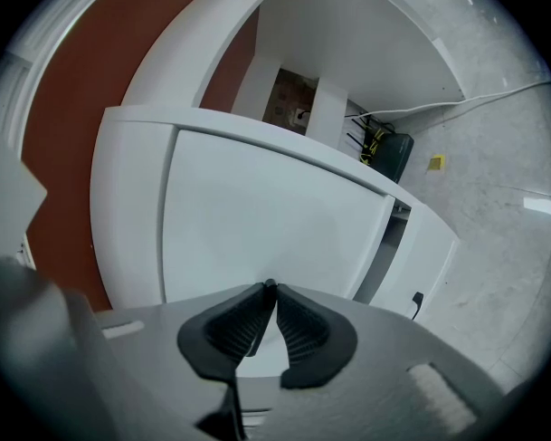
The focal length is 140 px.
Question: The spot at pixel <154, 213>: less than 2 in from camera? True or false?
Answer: False.

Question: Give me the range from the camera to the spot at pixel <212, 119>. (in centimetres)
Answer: 7.6 cm.

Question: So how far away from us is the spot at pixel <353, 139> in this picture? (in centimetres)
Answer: 56.7 cm.

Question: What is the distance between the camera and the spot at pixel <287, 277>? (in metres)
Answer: 0.111 m.

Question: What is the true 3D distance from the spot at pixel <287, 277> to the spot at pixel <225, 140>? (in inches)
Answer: 4.6 in.

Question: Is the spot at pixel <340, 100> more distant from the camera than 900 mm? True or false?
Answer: False.

